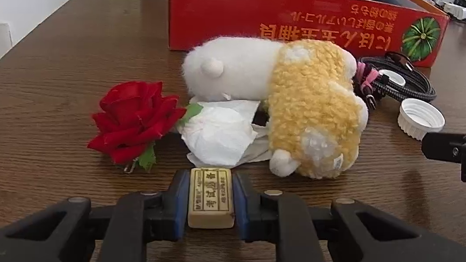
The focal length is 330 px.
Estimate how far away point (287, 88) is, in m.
0.191
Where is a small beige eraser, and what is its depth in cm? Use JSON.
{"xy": [210, 198], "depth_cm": 12.7}
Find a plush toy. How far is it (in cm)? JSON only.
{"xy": [285, 102], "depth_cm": 18.5}
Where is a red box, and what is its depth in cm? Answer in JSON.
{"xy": [285, 23], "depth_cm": 31.6}
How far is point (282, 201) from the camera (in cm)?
9.5
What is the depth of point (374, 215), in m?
0.081
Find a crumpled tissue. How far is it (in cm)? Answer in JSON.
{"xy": [219, 133], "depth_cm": 18.5}
